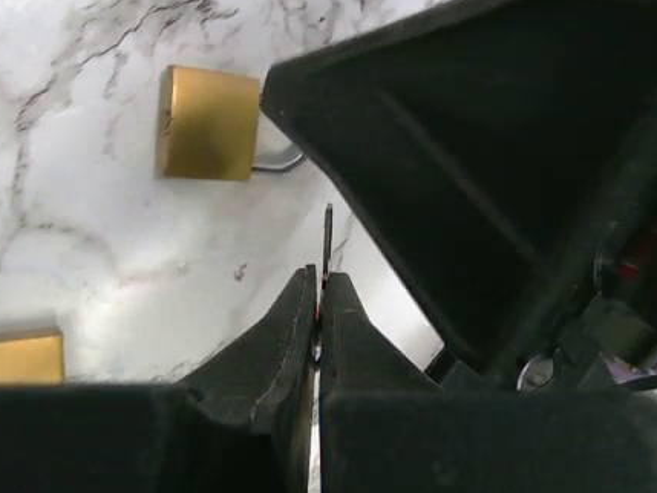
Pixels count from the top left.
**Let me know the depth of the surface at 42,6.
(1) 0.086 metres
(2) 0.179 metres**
2

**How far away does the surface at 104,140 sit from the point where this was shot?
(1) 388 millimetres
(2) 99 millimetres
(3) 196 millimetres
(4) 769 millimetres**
3

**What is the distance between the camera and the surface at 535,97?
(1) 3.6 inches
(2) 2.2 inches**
1

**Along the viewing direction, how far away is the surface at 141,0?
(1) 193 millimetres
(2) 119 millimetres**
1

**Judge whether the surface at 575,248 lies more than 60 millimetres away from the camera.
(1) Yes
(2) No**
1

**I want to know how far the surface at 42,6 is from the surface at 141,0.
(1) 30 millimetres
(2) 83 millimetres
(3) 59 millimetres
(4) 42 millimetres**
1

